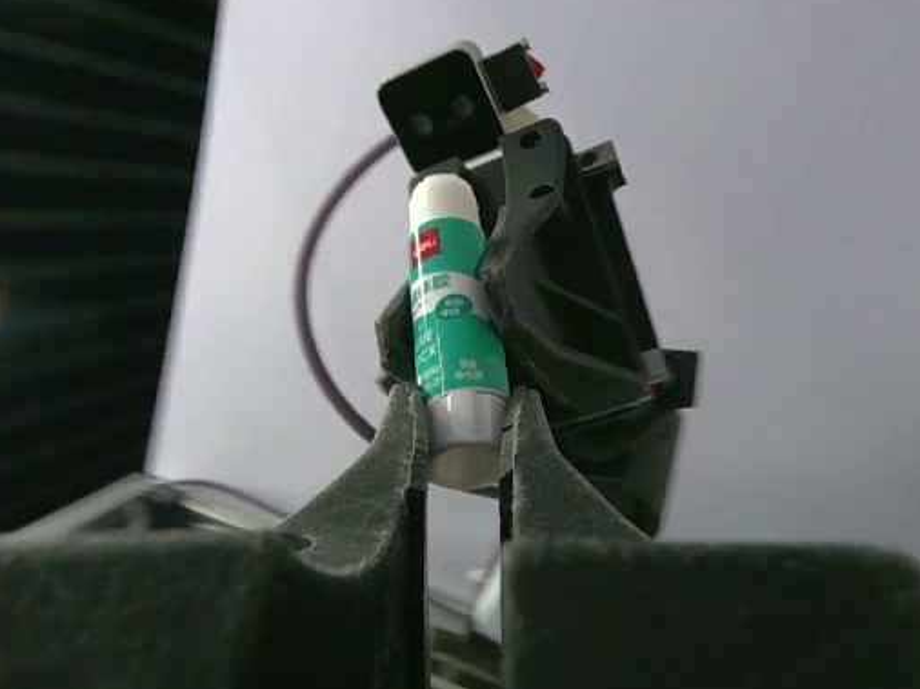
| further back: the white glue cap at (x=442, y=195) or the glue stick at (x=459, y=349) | white glue cap |
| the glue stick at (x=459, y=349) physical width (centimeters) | 1.7 |
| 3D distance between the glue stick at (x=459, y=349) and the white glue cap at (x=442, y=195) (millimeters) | 67 |
